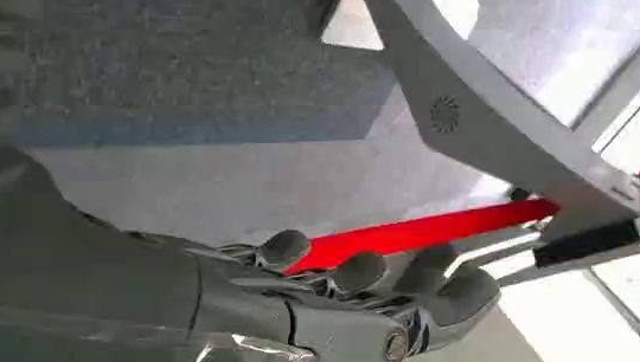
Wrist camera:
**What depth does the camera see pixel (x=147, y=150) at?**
150.2 centimetres

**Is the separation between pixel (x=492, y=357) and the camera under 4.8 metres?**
Yes

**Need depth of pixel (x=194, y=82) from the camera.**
140.7 centimetres

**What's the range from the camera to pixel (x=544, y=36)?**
213.3 centimetres

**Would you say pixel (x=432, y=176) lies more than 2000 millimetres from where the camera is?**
Yes

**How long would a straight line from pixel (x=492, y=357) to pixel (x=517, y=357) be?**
14.8 centimetres

